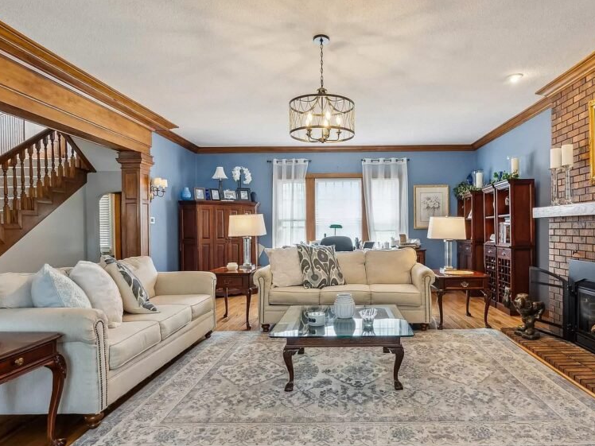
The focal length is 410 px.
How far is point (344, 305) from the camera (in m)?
3.305
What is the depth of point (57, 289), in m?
2.529
